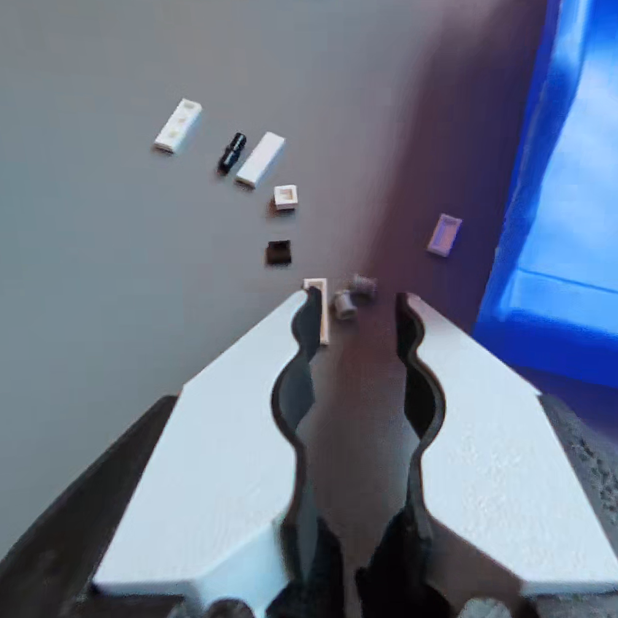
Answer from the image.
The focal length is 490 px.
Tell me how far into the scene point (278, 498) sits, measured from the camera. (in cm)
7.3 centimetres.
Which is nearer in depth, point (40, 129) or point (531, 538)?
Point (531, 538).
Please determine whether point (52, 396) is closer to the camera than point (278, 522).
No.
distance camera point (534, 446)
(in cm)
7.7 centimetres.
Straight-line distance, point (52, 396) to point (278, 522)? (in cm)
12.4 centimetres.
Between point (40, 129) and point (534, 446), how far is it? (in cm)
21.9 centimetres.
